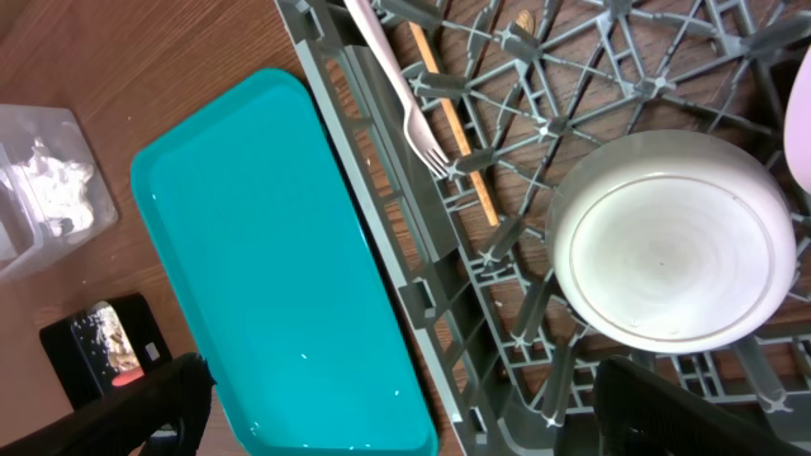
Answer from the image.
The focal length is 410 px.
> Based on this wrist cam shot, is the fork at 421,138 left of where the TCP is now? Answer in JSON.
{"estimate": false}
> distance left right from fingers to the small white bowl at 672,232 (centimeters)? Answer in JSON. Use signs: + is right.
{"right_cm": 12.2}
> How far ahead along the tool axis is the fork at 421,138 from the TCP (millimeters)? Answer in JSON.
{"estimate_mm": 231}
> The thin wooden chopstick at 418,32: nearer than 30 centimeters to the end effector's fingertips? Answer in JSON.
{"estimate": true}
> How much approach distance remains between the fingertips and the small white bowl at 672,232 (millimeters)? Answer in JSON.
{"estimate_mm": 97}
